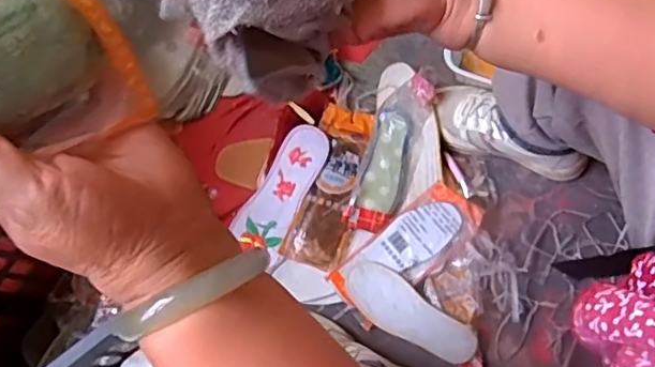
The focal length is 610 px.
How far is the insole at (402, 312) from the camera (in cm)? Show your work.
Opposite edges: (346, 267), (471, 360)
True size ~ 19.8 cm
Size in the image = sqrt((471 - 346)**2 + (360 - 267)**2) = 156 px
Depth = focal length * true size / size in the image = 610 * 19.8 / 156 = 77.4 cm
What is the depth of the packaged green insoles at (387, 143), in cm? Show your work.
Opposite edges: (421, 74), (370, 232)
True size ~ 22.7 cm
Size in the image = sqrt((421 - 370)**2 + (232 - 74)**2) = 166 px
Depth = focal length * true size / size in the image = 610 * 22.7 / 166 = 83.4 cm
